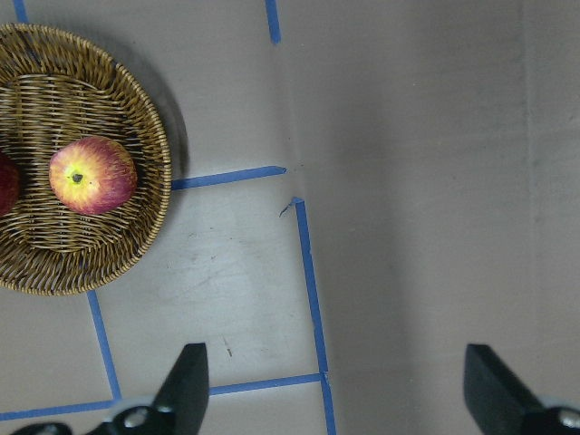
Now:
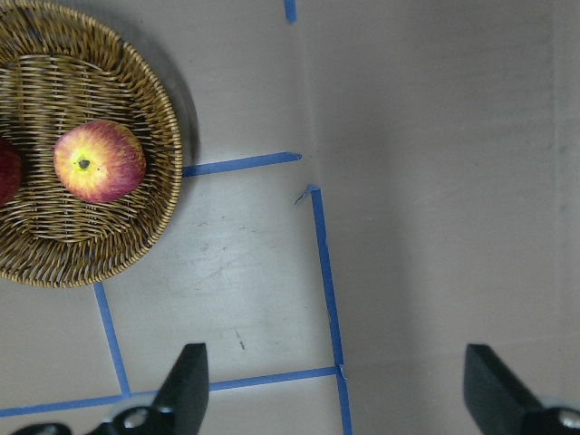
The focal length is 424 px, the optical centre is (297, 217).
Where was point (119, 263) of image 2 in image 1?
[110, 272]
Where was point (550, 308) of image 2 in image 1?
[529, 316]
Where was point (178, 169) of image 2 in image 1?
[167, 182]
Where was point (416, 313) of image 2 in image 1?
[398, 321]
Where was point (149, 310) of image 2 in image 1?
[141, 317]
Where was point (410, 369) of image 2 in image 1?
[393, 376]
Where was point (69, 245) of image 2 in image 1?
[64, 254]
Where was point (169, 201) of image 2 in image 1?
[158, 213]
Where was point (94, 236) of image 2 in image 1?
[88, 247]
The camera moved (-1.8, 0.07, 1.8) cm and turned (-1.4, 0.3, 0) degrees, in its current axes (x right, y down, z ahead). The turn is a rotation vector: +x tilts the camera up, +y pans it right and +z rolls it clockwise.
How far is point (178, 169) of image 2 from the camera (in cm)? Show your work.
Same point in image 1: (167, 182)
Lens distortion: small
Without the rotation = (167, 182) rotated by (1.4, -0.3, 0) degrees = (164, 171)
Disparity in x = 164 - 178 = -14 px
Pixels from centre = 164 - 297 = -133 px
Depth = (focal length * move right - pixels from centre * move ahead) / disparity = (424 * (-1.8) - (-133) * 1.8) / (-14) = (-763.2 - (-239.4)) / (-14) = -523.8 / (-14) = 37.4 cm
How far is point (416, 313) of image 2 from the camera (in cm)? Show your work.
Same point in image 1: (398, 321)
Lens distortion: small
Without the rotation = (398, 321) rotated by (1.4, -0.3, 0) degrees = (395, 310)
Disparity in x = 395 - 416 = -21 px
Pixels from centre = 395 - 297 = 98 px
Depth = (focal length * move right - pixels from centre * move ahead) / disparity = (424 * (-1.8) - 98 * 1.8) / (-21) = (-763.2 - 176.4) / (-21) = -939.6 / (-21) = 44.7 cm
